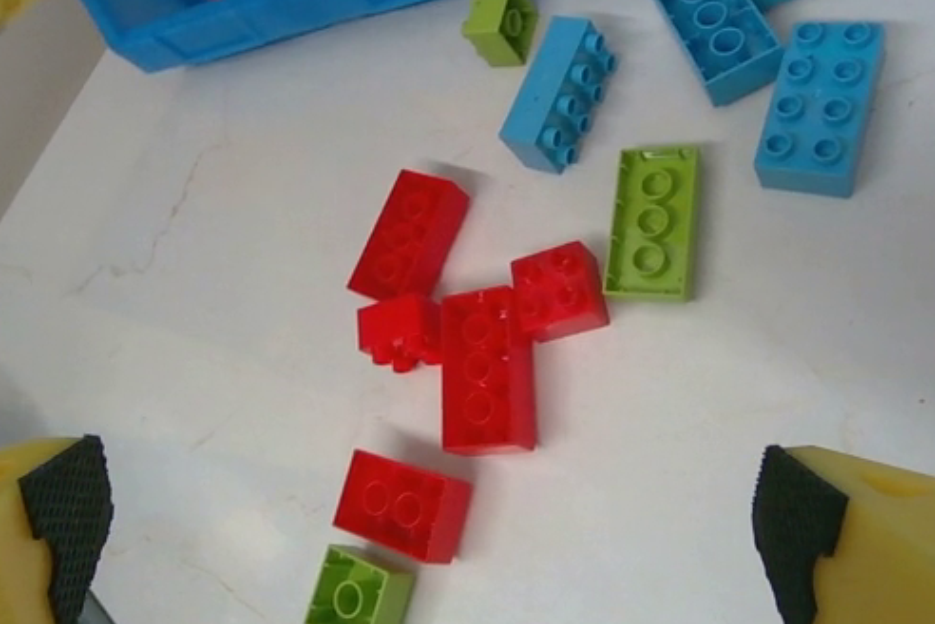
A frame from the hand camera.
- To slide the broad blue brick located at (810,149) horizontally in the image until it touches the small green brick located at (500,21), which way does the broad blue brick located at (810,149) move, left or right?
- Left
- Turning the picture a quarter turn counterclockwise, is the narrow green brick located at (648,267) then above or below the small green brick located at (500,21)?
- Above
